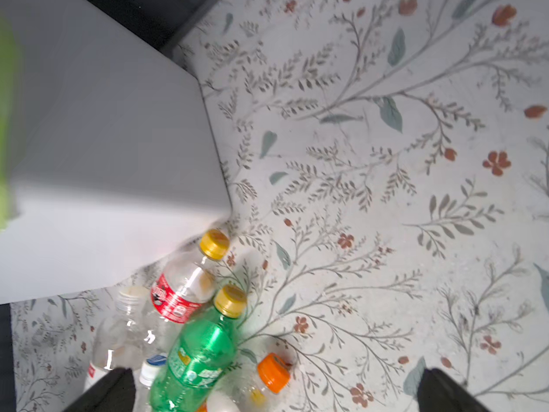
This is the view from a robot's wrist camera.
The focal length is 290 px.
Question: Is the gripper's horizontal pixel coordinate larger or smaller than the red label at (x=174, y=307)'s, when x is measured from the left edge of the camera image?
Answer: larger

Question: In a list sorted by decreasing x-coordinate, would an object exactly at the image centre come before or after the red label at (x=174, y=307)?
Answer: before

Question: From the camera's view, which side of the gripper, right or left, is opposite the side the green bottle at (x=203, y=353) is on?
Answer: right

